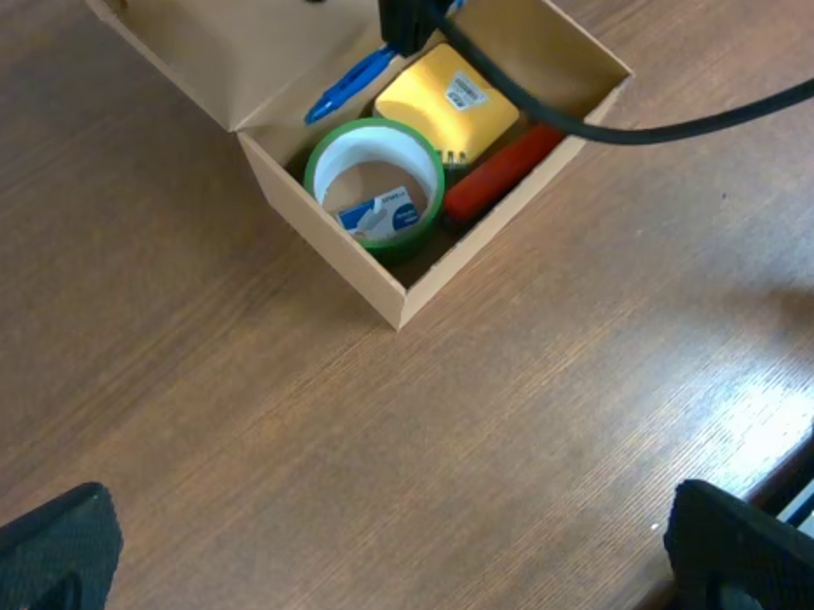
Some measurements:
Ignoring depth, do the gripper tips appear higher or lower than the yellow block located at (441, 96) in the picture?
lower

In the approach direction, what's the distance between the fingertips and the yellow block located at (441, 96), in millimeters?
362

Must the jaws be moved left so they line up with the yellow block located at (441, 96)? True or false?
false

